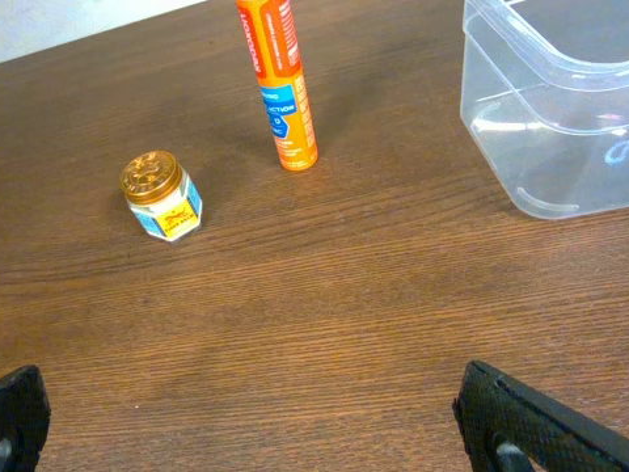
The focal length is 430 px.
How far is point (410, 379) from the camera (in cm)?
20.0
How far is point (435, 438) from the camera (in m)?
0.18
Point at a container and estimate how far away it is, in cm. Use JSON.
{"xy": [568, 110], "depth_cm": 17.7}
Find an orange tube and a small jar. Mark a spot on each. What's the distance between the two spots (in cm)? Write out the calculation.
Orange tube: pixel (286, 97), depth ≈ 26.0 cm
Small jar: pixel (157, 188), depth ≈ 26.1 cm
Offset in the image plane ≈ 9.6 cm
Depth offset = 26.1 - 26.0 = 0.1 cm
Total distance = sqrt(offset in the image plane^2 + depth offset^2) = sqrt(9.6^2 + 0.1^2) = 9.6 cm
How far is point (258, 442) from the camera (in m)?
0.20
